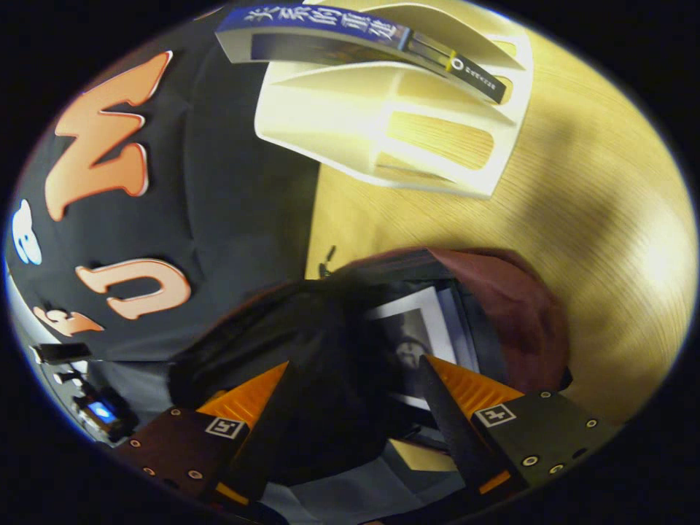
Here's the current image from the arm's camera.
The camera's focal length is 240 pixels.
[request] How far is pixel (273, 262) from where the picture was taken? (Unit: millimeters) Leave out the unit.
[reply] 620
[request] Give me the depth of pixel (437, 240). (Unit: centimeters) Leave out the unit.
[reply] 25.6
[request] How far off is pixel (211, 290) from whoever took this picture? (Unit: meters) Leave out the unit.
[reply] 0.564
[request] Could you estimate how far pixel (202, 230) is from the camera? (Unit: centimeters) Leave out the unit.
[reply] 42.5
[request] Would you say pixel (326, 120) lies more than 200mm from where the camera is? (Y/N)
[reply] Y.
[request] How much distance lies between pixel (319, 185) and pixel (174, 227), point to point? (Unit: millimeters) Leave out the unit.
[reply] 343
